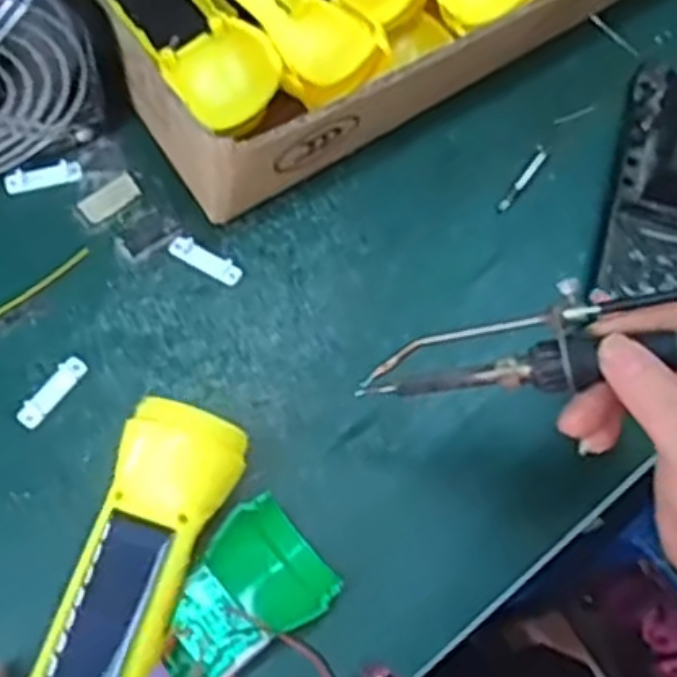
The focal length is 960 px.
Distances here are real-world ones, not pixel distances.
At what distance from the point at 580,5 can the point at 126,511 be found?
1.060 feet

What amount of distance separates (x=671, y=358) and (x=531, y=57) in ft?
0.803

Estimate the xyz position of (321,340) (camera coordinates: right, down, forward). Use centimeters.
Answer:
(-0.8, 0.1, 46.5)

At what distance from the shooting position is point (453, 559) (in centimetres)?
45.0

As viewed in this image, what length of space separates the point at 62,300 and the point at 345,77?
6.80 inches

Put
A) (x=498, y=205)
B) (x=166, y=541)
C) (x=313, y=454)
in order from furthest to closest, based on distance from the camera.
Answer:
(x=498, y=205) → (x=313, y=454) → (x=166, y=541)

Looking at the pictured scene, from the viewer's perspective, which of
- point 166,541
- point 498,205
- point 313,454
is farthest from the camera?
point 498,205

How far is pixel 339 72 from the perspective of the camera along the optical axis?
445mm

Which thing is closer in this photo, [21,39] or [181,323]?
[21,39]

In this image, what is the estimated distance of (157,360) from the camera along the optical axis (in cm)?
45.2

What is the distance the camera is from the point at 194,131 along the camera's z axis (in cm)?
41.0

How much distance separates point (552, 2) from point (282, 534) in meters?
0.282

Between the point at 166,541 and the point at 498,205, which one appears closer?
the point at 166,541

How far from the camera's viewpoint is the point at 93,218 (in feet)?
1.553

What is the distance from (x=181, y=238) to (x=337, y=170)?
3.55 inches

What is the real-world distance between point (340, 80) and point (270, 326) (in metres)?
0.122

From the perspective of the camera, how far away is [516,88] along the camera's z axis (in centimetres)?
52.6

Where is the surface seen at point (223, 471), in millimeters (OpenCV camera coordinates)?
(-46, 53, 391)

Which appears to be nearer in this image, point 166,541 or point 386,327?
point 166,541

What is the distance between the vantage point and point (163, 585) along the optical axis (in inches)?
14.84

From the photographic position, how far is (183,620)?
0.393m

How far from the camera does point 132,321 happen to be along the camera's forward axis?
0.457 meters

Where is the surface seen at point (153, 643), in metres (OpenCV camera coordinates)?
(-0.071, 0.115, 0.374)
